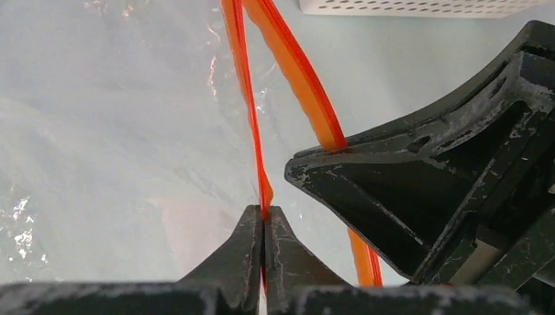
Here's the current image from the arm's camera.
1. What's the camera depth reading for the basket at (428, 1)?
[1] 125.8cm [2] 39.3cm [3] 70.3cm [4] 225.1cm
2
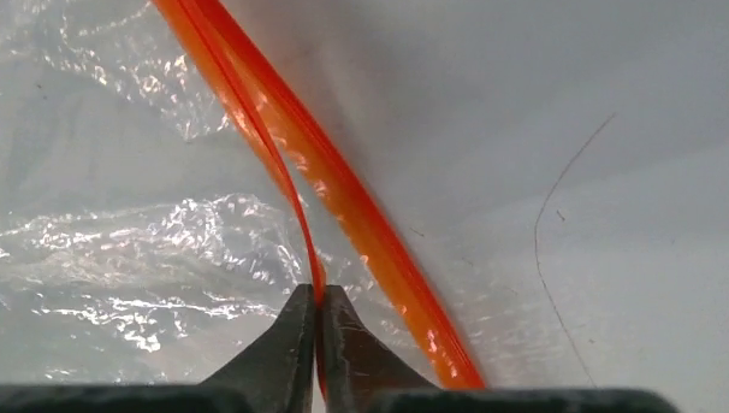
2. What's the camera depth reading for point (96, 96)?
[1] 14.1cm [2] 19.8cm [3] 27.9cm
1
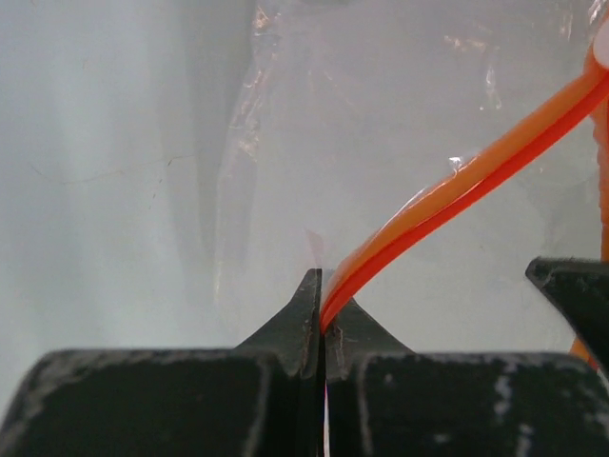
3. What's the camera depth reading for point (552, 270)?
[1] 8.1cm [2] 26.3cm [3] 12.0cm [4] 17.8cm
4
